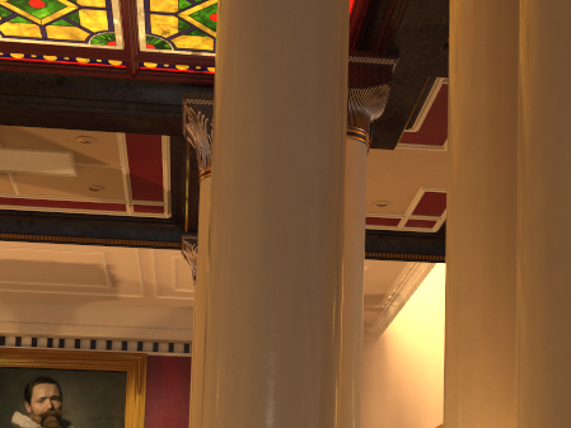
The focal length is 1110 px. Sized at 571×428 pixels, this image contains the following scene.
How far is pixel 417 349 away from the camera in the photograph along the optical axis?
56.3 ft

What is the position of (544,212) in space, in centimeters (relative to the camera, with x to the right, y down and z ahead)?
(67, 0, 293)

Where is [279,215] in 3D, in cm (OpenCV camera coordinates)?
(-2, 1, 278)

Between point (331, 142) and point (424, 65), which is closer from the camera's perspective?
point (331, 142)

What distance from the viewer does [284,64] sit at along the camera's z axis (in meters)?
2.92

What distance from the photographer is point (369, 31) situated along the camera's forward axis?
8.42 metres

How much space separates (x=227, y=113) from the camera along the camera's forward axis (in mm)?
2937

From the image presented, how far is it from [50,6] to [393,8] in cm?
241

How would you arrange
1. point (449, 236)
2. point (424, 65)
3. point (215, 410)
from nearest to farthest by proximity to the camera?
point (215, 410)
point (449, 236)
point (424, 65)

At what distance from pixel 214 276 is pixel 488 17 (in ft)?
5.43

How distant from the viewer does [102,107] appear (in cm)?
921

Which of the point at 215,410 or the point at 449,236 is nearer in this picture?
the point at 215,410

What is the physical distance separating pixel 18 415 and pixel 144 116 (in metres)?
8.13

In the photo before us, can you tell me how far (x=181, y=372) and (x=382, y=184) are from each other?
626cm

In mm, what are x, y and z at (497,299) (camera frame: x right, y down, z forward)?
(695, 274, 3651)

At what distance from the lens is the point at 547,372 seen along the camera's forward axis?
9.13 ft

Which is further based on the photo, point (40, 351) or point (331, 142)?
point (40, 351)

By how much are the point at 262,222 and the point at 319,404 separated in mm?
467

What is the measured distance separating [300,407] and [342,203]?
0.57 meters

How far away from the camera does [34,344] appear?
16406mm

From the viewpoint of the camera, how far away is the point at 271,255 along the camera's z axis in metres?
2.75

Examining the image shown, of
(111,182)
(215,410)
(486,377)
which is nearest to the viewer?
(215,410)

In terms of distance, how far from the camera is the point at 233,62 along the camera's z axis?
2.97 m
